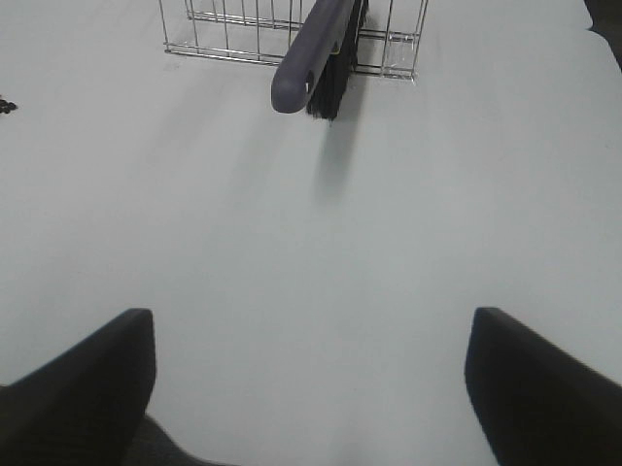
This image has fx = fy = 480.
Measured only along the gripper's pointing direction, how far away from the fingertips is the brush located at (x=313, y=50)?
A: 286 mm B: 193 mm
A: 286 mm
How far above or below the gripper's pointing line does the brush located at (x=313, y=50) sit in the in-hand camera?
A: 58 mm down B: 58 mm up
B: 58 mm up
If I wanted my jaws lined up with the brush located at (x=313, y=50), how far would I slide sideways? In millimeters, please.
8 mm right
